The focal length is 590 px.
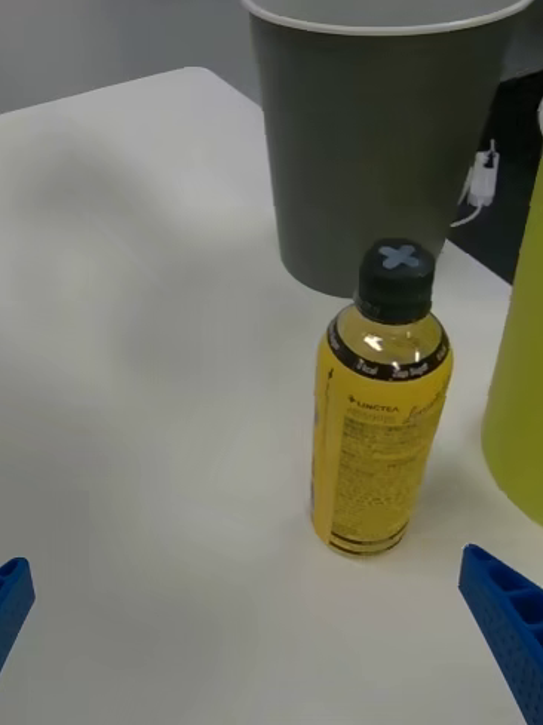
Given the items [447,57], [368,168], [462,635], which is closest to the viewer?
[462,635]

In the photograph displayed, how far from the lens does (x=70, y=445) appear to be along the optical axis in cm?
43.7

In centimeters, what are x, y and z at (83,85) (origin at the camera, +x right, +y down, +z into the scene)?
(-54.1, -79.8, 170.2)

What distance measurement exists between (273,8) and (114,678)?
1.678 feet

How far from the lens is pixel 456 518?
0.39 metres

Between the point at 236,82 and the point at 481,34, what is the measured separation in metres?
1.75

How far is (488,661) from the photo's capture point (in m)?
0.32

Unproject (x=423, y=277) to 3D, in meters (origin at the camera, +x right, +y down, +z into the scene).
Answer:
(0.059, -0.032, 0.231)

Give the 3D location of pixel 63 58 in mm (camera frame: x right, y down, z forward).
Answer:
(-578, -842, 1636)

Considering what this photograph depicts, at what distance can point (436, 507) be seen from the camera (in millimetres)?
392

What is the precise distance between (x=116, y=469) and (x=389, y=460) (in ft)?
0.73

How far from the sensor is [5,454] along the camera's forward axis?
43.0 cm

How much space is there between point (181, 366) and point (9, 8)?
1483 millimetres

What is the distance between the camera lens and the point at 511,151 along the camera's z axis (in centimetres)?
235.3

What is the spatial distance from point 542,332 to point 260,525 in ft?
0.68

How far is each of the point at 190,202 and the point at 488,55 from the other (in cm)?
36.9

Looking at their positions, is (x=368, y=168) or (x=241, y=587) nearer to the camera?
(x=241, y=587)

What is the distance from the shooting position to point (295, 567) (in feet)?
1.19

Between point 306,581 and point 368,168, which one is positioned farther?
point 368,168

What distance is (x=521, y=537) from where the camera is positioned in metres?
0.37

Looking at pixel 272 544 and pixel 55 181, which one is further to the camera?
pixel 55 181

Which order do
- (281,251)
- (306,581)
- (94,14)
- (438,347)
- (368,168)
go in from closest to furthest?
(438,347) < (306,581) < (368,168) < (281,251) < (94,14)

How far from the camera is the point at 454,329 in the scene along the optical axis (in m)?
0.52
